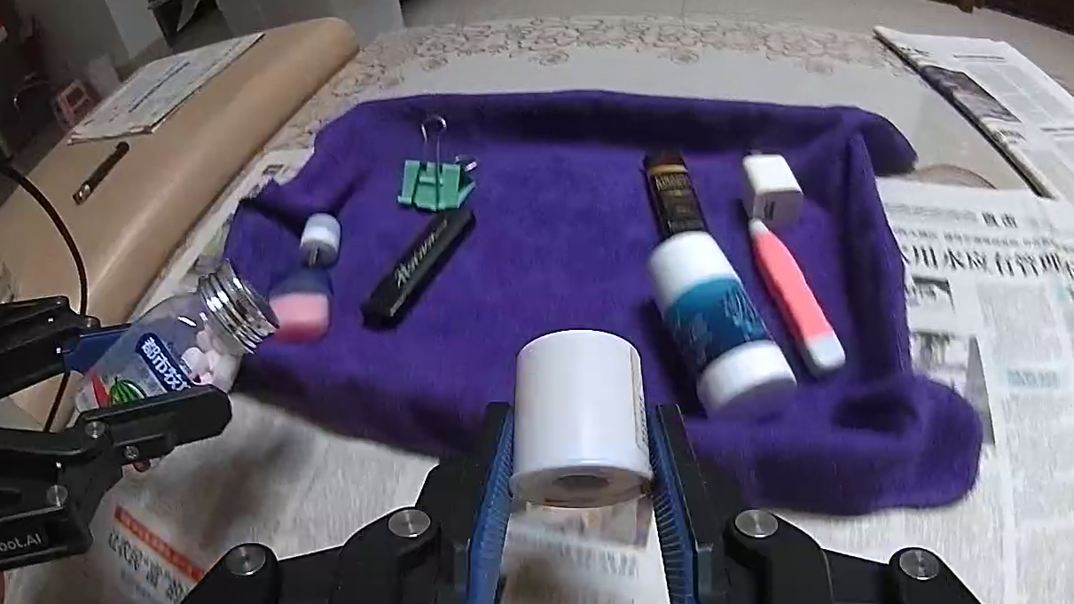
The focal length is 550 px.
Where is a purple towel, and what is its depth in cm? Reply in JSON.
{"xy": [563, 239], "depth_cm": 28.1}
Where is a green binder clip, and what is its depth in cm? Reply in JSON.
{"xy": [435, 186], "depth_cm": 30.5}
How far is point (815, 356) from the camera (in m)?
0.207
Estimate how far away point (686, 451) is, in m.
0.099
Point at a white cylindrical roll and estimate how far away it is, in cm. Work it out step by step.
Pixel: (578, 414)
Edge pixels: (513, 419), (645, 419)
Size in the image = 645 - 513 = 132 px
Real size ≈ 2.7 cm
Depth = focal length × real size / size in the image = 550 × 2.7 / 132 = 11.2 cm
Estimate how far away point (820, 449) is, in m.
0.160
